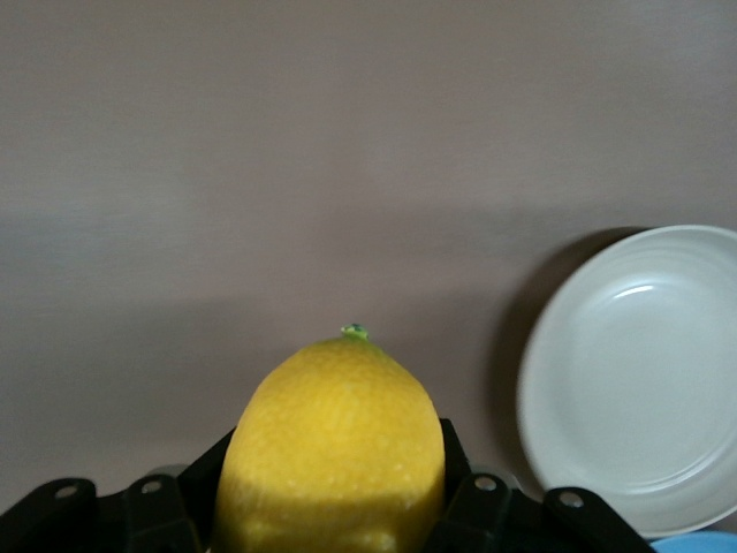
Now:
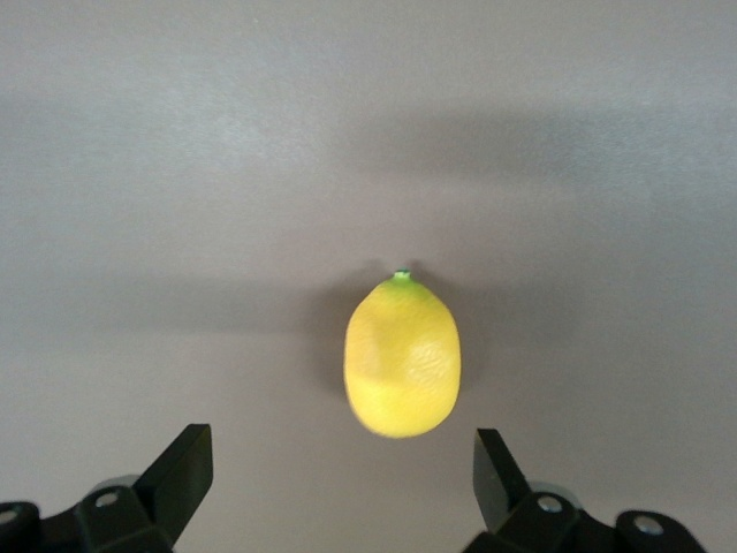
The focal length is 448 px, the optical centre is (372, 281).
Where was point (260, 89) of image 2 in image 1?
out of view
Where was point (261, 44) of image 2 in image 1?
out of view
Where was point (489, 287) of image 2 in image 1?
[47, 355]
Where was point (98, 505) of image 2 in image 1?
on the gripper
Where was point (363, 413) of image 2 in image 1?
out of view
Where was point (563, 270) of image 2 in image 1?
[123, 331]
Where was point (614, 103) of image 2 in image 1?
[134, 167]
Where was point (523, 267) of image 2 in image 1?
[79, 332]
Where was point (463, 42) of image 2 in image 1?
out of view
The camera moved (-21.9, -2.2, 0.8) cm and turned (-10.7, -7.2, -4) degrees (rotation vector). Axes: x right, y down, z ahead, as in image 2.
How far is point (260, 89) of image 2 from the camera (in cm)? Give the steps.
Match in image 1: out of view, so can't triangulate
Depth by eye ≈ 23.1 cm
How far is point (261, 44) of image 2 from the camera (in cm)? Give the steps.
Match in image 1: out of view, so can't triangulate
Depth by eye ≈ 22.5 cm
